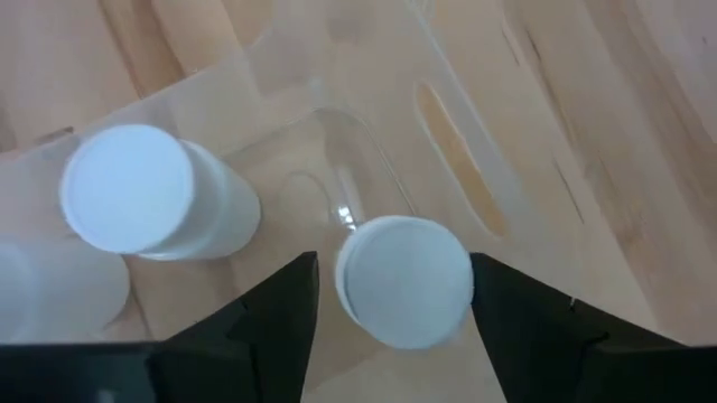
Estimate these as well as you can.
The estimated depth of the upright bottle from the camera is 0.096 metres.
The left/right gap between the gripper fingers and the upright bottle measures 0.001 metres to the right.
